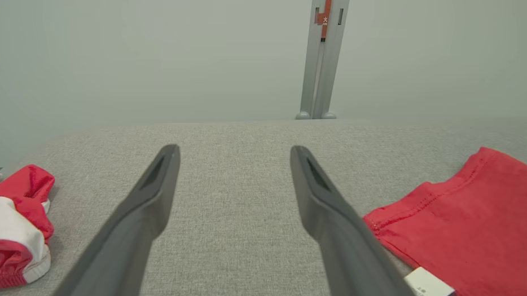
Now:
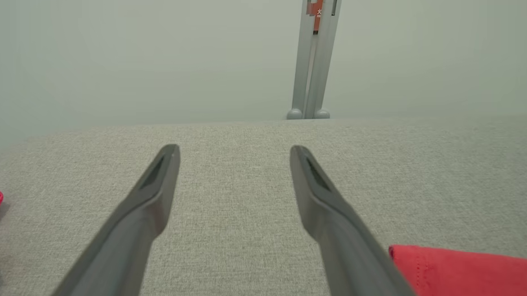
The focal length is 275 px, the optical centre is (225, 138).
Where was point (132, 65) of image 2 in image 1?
[151, 69]
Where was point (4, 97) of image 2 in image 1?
[31, 99]
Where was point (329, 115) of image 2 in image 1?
[336, 117]
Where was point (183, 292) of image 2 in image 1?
[216, 253]
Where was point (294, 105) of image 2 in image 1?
[302, 108]
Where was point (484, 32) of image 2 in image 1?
[483, 40]
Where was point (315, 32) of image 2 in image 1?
[322, 39]
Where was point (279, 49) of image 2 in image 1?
[288, 56]
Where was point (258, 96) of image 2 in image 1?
[268, 99]
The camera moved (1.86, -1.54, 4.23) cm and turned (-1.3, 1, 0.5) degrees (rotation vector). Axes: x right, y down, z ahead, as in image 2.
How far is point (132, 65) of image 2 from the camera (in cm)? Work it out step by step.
In image 1: (151, 69)
Lens distortion: small
Corrected for the turn = (151, 69) rotated by (1.3, -1, -0.5) degrees = (145, 63)
Disparity in x = 145 - 132 = 13 px
Pixels from centre = 145 - 225 = -80 px
Depth = (focal length * move right - pixels from centre * move ahead) / disparity = (275 * 1.86 - (-80) * 4.23) / 13 = (511.5 - (-338.4)) / 13 = 849.9 / 13 = 65.4 cm
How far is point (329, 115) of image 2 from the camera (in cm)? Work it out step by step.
In image 1: (336, 117)
Lens distortion: small
Corrected for the turn = (336, 117) rotated by (1.3, -1, -0.5) degrees = (330, 110)
Disparity in y = 110 - 115 = -5 px, too small to triangulate
Estimated depth: about 71.4 cm
